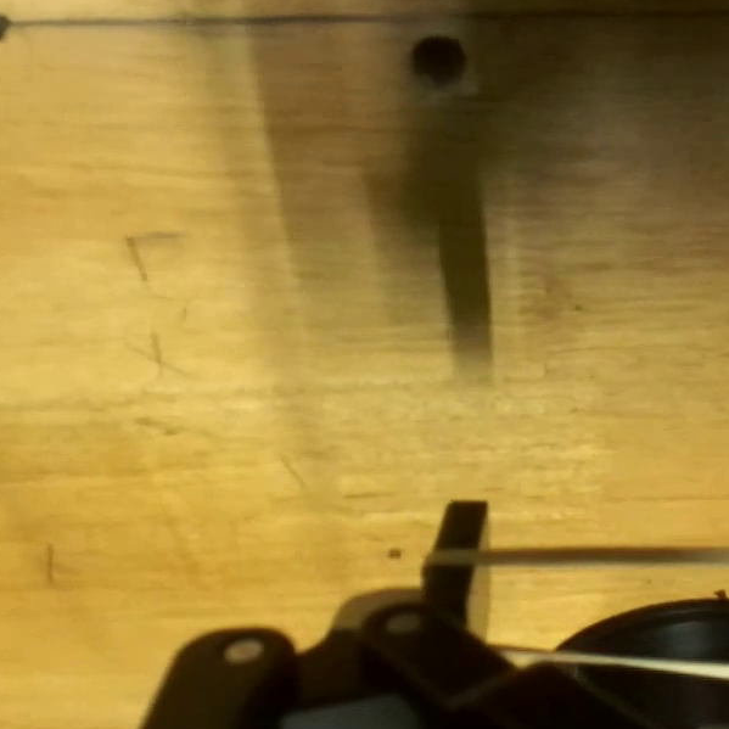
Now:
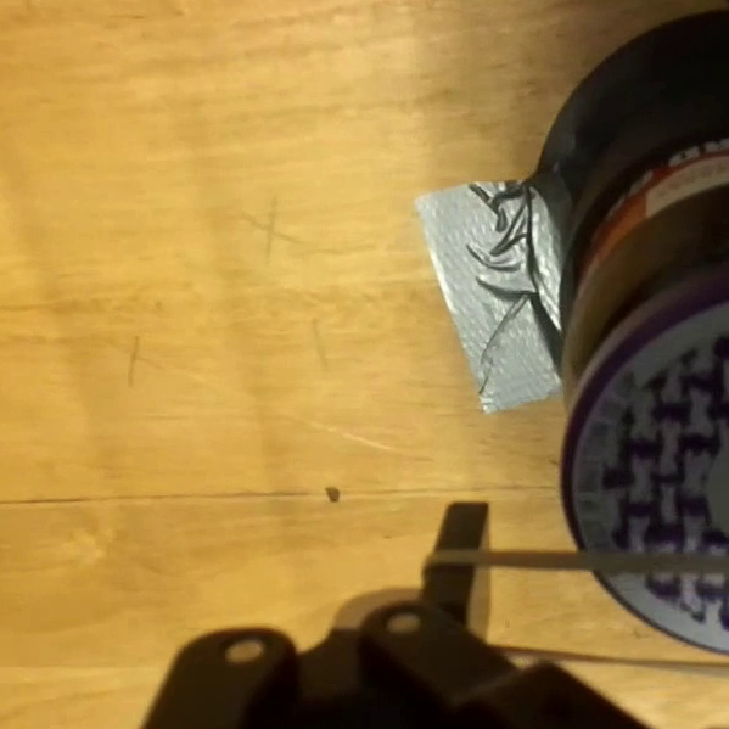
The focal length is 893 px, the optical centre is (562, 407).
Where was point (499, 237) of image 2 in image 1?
hidden
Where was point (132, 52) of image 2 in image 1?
[156, 606]
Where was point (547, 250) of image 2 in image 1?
hidden
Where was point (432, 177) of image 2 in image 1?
hidden
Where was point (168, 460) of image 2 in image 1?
out of view
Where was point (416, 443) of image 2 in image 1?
out of view
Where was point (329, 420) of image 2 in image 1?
out of view
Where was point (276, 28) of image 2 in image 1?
[298, 596]
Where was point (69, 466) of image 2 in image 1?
out of view
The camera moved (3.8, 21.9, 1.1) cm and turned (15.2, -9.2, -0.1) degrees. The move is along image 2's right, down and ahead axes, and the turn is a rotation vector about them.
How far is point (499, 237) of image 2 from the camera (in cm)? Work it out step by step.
Same point in image 1: hidden, so can't triangulate
Depth ≈ 24.9 cm
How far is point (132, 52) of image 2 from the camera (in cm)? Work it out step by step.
Same point in image 1: (156, 606)
Lens distortion: small
Corrected for the turn = (156, 606) rotated by (-15.2, 9.2, 0.1) degrees = (288, 855)
Parallax in y = 855 - 52 = 803 px
Pixels from centre = 855 - 407 = 448 px
Depth = (focal length * move down - pixels from centre * move ahead) / parallax = (893 * 21.9 - 448 * 1.1) / 803 = (19556.7 - 492.8) / 803 = 19063.9 / 803 = 23.7 cm
